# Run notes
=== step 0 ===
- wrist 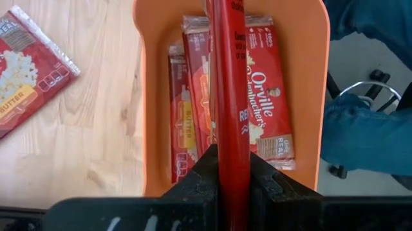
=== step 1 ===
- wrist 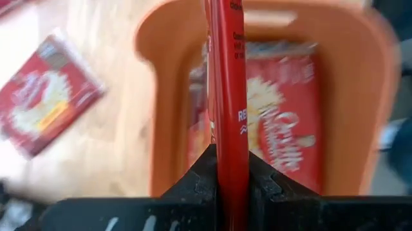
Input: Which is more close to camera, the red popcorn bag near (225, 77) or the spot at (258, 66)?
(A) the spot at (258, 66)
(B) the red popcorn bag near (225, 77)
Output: B
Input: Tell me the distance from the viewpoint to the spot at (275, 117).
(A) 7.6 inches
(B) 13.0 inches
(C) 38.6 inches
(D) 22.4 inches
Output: A
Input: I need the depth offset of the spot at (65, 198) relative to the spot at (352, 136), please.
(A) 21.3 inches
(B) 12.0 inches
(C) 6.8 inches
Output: C
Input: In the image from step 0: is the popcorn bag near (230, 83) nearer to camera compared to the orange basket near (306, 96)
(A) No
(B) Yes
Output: B
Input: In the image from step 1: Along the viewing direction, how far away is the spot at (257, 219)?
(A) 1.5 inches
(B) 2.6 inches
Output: B
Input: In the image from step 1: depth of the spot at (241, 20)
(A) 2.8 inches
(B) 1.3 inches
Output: A
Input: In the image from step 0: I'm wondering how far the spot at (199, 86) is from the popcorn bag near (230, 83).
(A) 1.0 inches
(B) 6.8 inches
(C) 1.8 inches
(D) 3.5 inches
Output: B
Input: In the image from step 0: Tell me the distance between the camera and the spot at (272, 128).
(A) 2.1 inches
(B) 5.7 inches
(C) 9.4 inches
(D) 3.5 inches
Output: C
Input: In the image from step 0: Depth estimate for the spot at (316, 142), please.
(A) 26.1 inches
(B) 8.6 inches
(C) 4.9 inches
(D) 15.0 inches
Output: B
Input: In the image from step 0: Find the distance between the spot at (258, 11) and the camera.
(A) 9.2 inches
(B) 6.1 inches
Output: A
